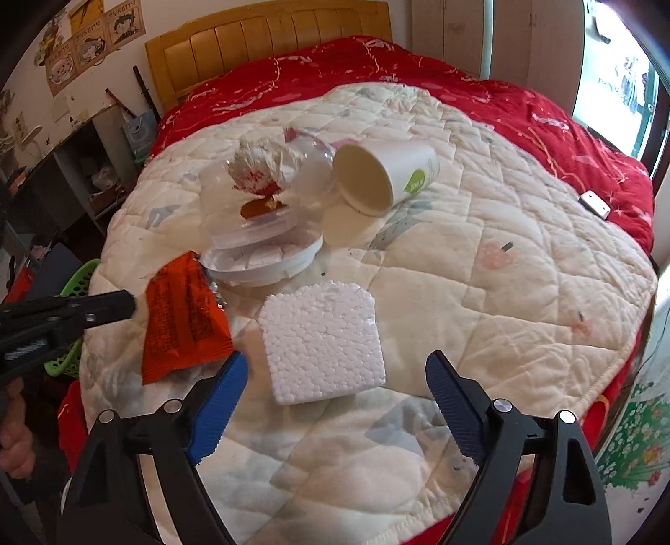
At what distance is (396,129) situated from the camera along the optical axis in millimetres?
381

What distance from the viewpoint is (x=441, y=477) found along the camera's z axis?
0.336 feet

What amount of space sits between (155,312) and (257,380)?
8.3 centimetres

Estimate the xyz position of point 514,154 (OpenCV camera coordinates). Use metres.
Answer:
(0.322, -0.234, 0.333)

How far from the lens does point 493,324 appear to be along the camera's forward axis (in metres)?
0.143

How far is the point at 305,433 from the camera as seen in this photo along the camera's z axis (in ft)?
0.397

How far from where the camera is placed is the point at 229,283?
17.2 centimetres

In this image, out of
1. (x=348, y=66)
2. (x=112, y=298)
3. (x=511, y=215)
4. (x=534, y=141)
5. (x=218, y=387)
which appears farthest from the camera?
(x=348, y=66)

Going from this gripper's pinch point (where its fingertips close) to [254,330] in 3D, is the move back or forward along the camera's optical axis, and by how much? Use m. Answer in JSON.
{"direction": "forward", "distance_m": 0.033}

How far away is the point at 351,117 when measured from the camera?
1.382 ft

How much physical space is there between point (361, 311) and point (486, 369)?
0.086 m

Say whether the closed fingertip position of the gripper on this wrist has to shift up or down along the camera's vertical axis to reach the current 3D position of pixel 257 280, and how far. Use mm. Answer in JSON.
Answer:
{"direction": "up", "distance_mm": 40}

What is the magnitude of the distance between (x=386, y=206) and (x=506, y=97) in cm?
107.1

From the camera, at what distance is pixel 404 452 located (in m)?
0.115

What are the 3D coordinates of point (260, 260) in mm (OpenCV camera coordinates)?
(-56, -18, 189)

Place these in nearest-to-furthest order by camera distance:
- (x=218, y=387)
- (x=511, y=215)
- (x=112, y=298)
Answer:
1. (x=218, y=387)
2. (x=112, y=298)
3. (x=511, y=215)

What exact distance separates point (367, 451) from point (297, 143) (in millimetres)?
255

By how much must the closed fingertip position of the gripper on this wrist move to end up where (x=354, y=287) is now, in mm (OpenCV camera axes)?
(10, -35, 14)

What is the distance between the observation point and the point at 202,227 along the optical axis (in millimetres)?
238

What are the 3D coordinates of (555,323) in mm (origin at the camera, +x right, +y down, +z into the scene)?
(154, 27, 129)

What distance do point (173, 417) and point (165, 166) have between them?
480 millimetres

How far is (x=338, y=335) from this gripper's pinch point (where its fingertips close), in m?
0.011

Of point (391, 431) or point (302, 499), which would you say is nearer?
point (302, 499)

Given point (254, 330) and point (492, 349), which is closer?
point (492, 349)

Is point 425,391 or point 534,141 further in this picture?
point 534,141

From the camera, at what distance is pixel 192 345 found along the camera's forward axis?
0.127m

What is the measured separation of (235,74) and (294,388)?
1612mm
